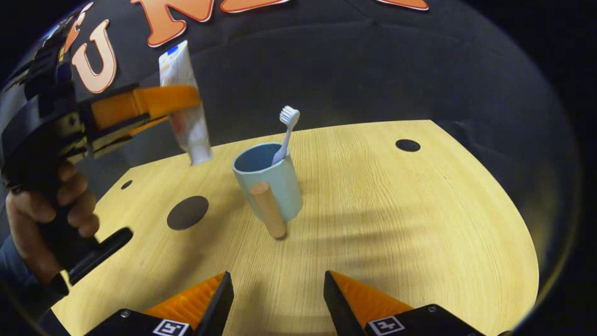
- What distance separates the spot at 233,76 from the spot at 139,201, in inches? No need to be exact. Don't use digits.
- seventeen inches
- How much distance separates the camera from the spot at 139,201, in inches? No need to be exact. Don't use digits.
- sixteen inches
- Depth reading at the spot at 348,78, in inches? No need to be exact. Don't use digits.
- seventeen inches
